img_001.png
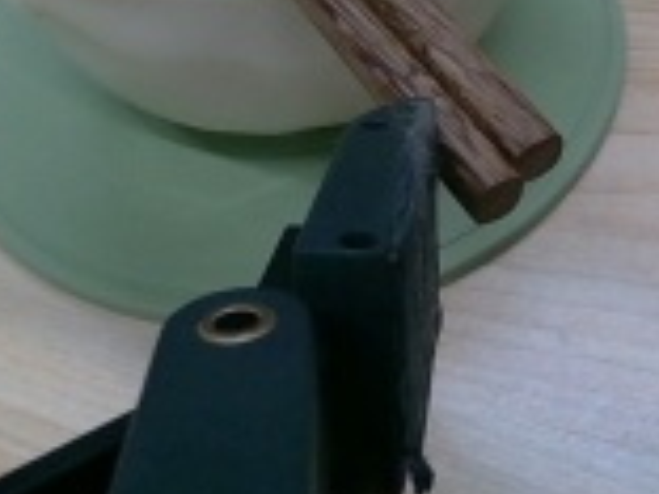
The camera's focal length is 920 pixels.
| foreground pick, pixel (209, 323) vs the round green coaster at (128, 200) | pixel (209, 323) |
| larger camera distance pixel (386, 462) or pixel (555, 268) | pixel (555, 268) |
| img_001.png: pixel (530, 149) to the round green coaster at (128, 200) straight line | 121 millimetres |
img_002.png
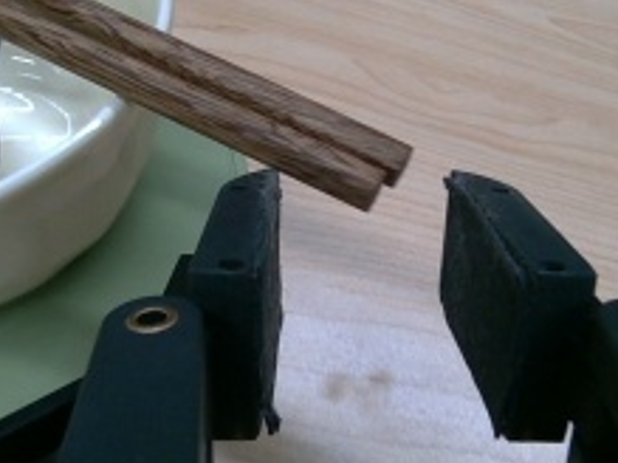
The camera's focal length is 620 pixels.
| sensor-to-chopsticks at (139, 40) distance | 101 millimetres |
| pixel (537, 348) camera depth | 77 millimetres |
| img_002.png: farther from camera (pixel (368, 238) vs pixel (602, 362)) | pixel (368, 238) |
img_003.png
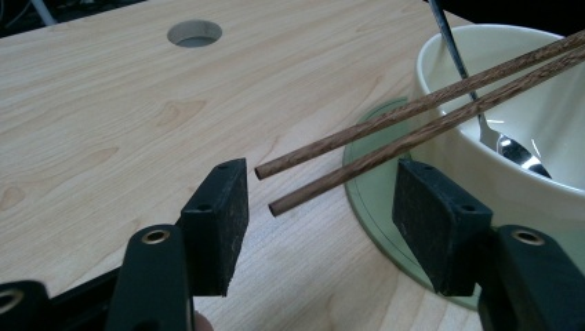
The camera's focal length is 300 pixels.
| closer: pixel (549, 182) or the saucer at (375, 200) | pixel (549, 182) |
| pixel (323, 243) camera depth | 160 millimetres |
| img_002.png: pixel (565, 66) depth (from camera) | 239 millimetres |
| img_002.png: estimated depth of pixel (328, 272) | 177 millimetres |
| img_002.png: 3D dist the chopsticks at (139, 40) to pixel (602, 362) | 83 millimetres |
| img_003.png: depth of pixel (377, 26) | 308 millimetres |
